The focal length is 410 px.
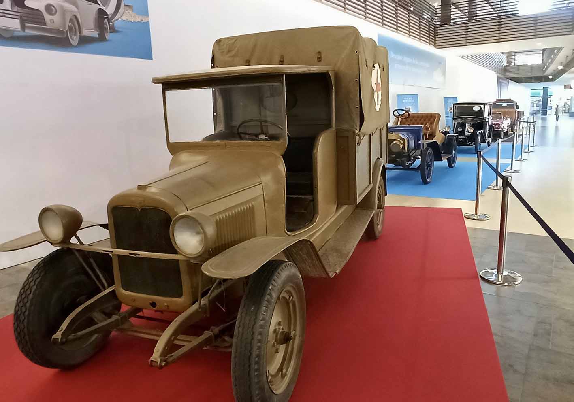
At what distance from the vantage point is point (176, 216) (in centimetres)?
193

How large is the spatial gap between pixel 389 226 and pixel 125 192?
12.6 feet

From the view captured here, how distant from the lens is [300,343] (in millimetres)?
2369

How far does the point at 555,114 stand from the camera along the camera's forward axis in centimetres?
3778

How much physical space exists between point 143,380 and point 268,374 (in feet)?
2.73

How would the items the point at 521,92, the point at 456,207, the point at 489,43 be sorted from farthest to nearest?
1. the point at 521,92
2. the point at 489,43
3. the point at 456,207

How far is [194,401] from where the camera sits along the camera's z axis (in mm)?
2207

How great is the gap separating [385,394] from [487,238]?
10.8 ft

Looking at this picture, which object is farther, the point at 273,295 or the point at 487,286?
the point at 487,286

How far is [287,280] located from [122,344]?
1.36 meters

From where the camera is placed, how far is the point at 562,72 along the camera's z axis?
28.6 metres

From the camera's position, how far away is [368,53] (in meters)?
3.77

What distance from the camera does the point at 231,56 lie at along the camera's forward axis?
3734mm

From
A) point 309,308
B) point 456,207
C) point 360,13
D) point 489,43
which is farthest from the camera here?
point 489,43

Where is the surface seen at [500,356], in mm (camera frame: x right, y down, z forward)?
(1351, 984, 2625)

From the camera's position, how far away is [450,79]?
1798cm

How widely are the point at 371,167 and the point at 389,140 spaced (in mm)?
4056

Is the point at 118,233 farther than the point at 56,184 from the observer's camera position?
No

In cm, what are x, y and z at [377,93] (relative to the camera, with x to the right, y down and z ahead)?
(90, -107, 415)

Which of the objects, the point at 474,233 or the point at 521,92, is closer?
the point at 474,233

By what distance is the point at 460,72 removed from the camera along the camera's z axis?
19391mm

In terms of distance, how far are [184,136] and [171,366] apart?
371 cm

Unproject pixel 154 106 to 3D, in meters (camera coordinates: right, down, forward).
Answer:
(-1.74, -1.24, 5.46)
